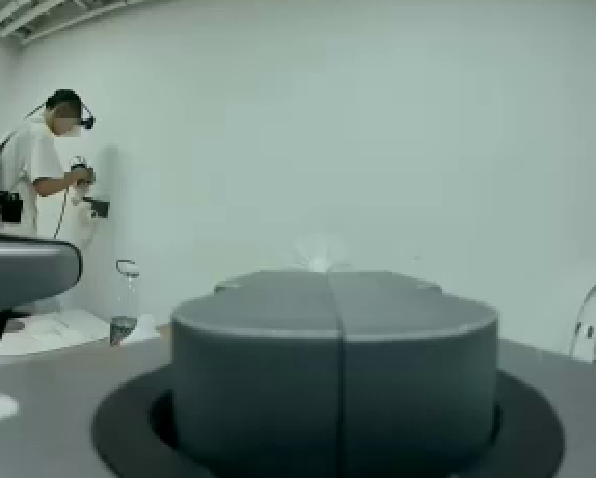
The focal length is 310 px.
Q1. Which object has the greater depth, the spot at pixel <256, 80> or the spot at pixel <545, 158>?
A1. the spot at pixel <256, 80>

Q2. Based on this photo, what's the distance between the spot at pixel <163, 312> and the spot at pixel <545, 158>? Round it.
A2. ~1.9 m

Q3. I'm trying to figure out how much farther back the spot at pixel <69, 73> is than the spot at pixel <366, 3>. Any idea? Round it.
A3. ~0.9 m

Q4. distance from camera to the spot at pixel <177, 258>? Round it.
A4. ~1.5 m

